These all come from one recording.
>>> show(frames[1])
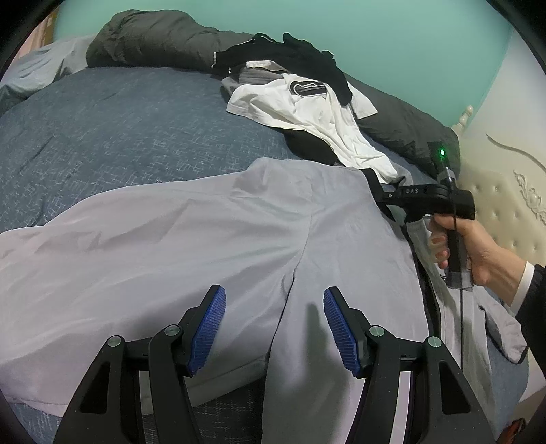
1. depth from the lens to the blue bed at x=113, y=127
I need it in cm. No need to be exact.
Estimated at 23 cm.
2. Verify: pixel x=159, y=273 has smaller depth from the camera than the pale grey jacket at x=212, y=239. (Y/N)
Y
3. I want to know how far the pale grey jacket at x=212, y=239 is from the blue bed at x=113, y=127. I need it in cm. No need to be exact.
Roughly 28 cm in a straight line.
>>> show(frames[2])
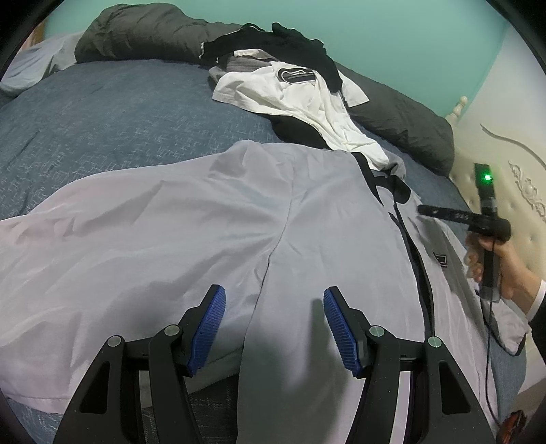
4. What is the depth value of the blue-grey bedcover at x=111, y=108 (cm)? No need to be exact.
23 cm.
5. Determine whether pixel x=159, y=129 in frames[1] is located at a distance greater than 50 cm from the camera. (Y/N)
N
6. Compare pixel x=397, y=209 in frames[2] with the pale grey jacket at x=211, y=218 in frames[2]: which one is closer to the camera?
The pale grey jacket at x=211, y=218 in frames[2] is closer to the camera.
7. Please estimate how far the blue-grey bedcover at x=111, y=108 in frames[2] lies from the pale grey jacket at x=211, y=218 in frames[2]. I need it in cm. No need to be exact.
Straight line: 31 cm.
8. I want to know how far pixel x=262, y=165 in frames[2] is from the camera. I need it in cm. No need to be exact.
22 cm from the camera.
